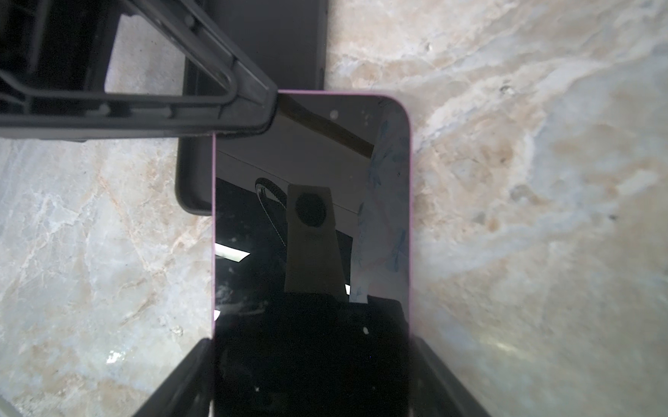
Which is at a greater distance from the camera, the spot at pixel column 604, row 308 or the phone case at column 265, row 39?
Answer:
Looks like the phone case at column 265, row 39.
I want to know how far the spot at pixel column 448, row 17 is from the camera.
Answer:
Somewhere near 10.7 cm.
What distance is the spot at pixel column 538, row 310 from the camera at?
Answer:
9.4 cm from the camera.
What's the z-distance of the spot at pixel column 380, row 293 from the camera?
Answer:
Estimated at 9.1 cm.
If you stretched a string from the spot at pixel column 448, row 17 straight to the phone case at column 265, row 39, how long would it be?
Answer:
Around 8.1 cm, point to point.
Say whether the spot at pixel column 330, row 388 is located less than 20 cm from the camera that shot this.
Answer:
Yes.
